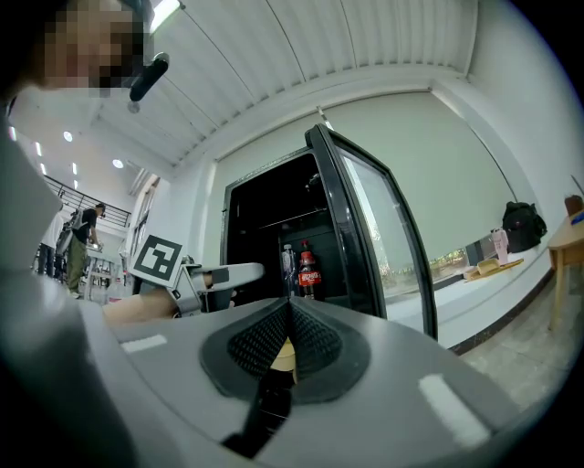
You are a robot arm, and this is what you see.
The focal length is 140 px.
### distance the point at (298, 260) and the point at (184, 297)
Answer in cm. Round it.
about 50 cm

### distance the point at (311, 124) and the point at (366, 247)
Answer in cm. Round it.
about 190 cm

### distance the point at (164, 186) and the point at (212, 159)
Answer in cm. Round it.
about 146 cm

### What's the camera's distance to the point at (311, 124) (cm)? Round it.
about 152 cm

### Tell me the distance between the camera and the point at (212, 159). Answer in cm. Round it.
about 211 cm

### Tell me which of the point at (298, 260) and the point at (380, 191) is more distant from the lens.
the point at (298, 260)

### Find the depth of the point at (366, 247). Answer in cm. Round it.
about 21 cm

### Checking: how far is the point at (164, 186) from my camera right now (cm)? Round it.
about 237 cm

